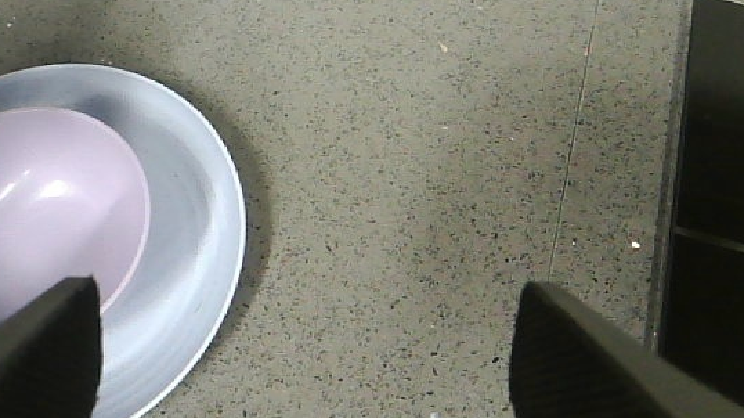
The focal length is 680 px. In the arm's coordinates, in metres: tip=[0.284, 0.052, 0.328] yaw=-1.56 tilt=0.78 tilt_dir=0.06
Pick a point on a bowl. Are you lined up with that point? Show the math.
Bowl: pixel (29, 200)
Spot straight below the gripper: (330, 412)
Offset right in the picture ≈ -0.180 m
Offset up in the picture ≈ 0.118 m
Picture right, in the arm's axes = (cos(yaw), sin(yaw)) = (cos(-1.56), sin(-1.56)) = (0.011, -1.000)
Picture up, in the arm's axes = (-sin(yaw), cos(yaw)) = (1.000, 0.011)
Move = offset right × picture right + offset up × picture up = -0.180 × (0.011, -1.000) + 0.118 × (1.000, 0.011) = (0.116, 0.181) m
Goal = tip + move = (0.284, 0.052) + (0.116, 0.181) = (0.400, 0.233) m
Length of the move = √(0.116² + 0.181²) = 0.215 m
Lined up (within 0.02 m)? 0.215 ≥ 0.02, so no
